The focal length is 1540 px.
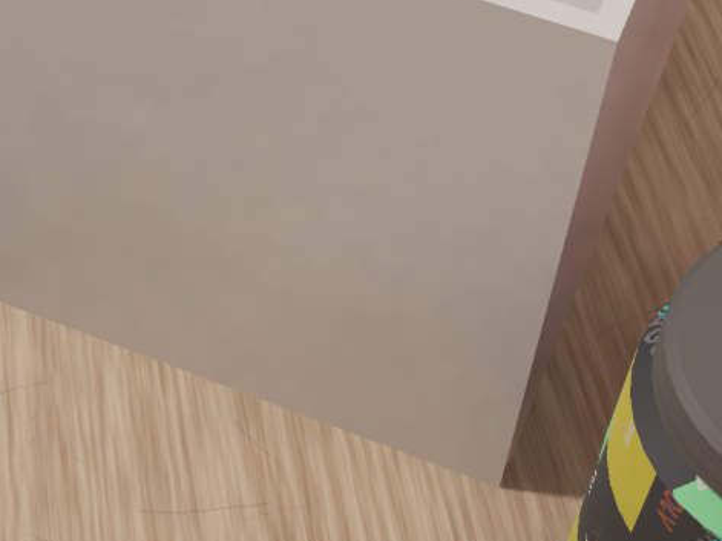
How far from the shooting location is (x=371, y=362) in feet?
1.302

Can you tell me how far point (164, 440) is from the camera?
42.3cm

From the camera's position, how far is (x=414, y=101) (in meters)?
0.317

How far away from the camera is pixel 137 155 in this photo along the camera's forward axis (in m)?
0.367

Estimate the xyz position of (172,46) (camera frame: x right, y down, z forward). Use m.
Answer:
(-0.041, -0.048, 0.332)

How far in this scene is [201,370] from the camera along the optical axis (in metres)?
0.433

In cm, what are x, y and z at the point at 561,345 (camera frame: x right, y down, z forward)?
(5.9, 2.2, 45.0)

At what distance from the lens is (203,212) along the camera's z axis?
0.375 metres

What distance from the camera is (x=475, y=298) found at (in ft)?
1.178

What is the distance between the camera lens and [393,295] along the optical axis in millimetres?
371

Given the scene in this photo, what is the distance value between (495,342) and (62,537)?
0.128 meters

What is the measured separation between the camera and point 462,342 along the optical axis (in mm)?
375

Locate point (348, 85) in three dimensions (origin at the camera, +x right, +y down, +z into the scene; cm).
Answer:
(-0.3, -3.9, 32.0)
